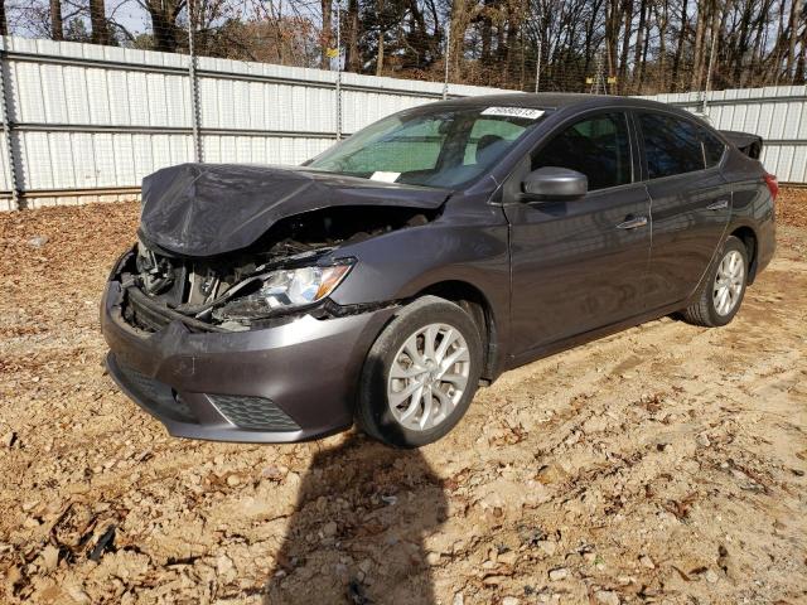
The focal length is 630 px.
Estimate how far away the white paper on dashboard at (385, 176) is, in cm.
344.9
